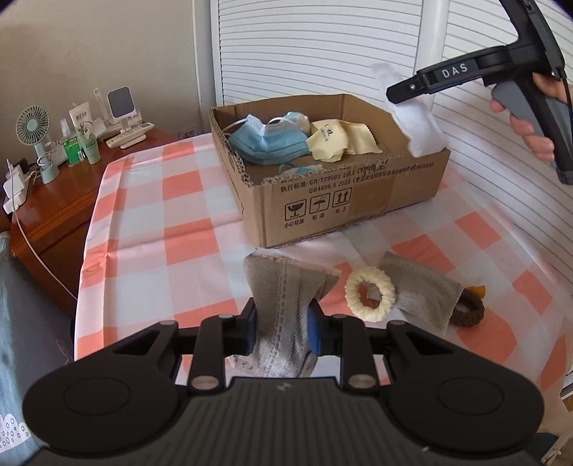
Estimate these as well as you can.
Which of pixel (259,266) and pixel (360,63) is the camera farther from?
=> pixel (360,63)
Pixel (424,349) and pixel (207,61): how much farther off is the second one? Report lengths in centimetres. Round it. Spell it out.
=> seventy-four centimetres
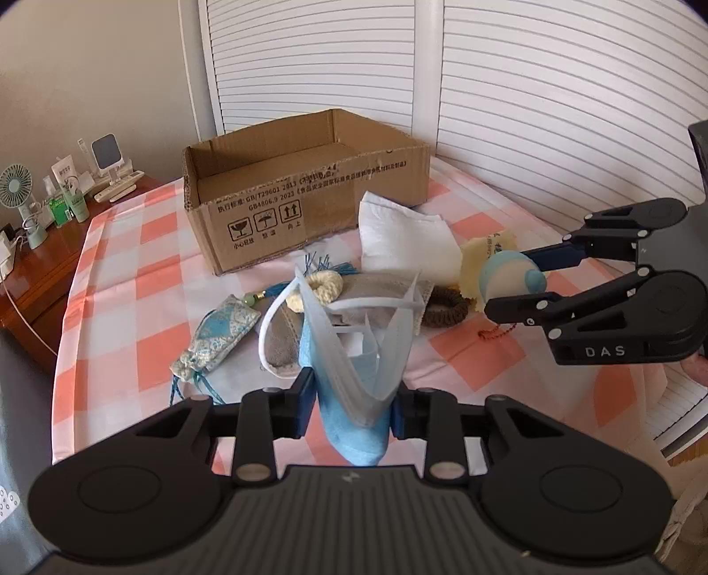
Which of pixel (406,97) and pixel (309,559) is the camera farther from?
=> pixel (406,97)
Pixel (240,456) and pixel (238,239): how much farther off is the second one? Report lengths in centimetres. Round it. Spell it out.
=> twenty-two centimetres
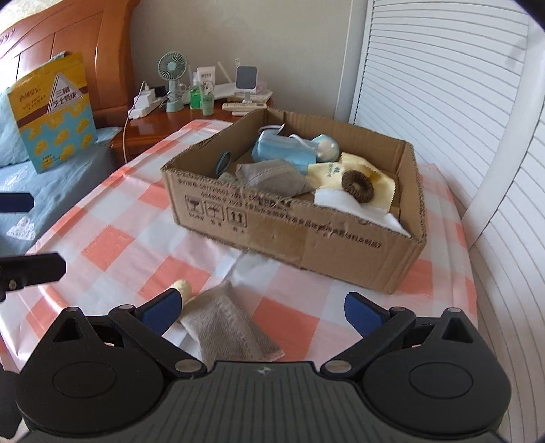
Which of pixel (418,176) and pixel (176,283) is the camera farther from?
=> pixel (418,176)
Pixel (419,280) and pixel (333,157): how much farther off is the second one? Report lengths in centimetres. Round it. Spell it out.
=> eleven centimetres
